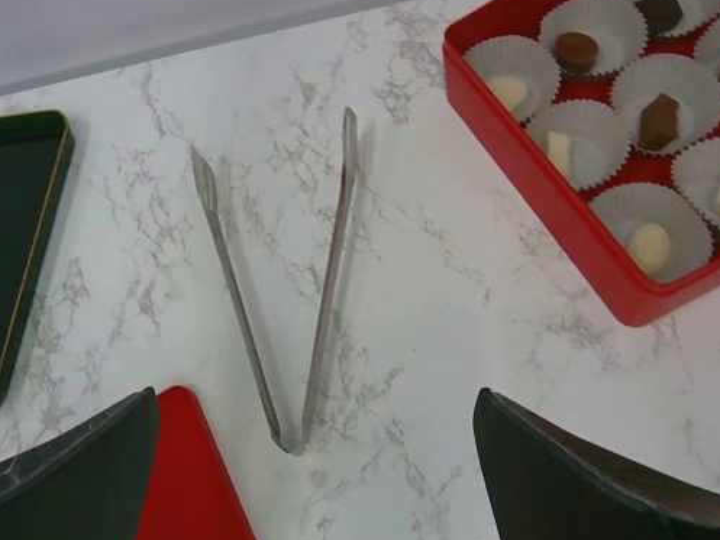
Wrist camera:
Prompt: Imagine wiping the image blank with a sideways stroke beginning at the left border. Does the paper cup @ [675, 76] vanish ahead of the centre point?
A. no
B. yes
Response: A. no

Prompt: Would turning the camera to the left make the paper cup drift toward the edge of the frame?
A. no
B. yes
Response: B. yes

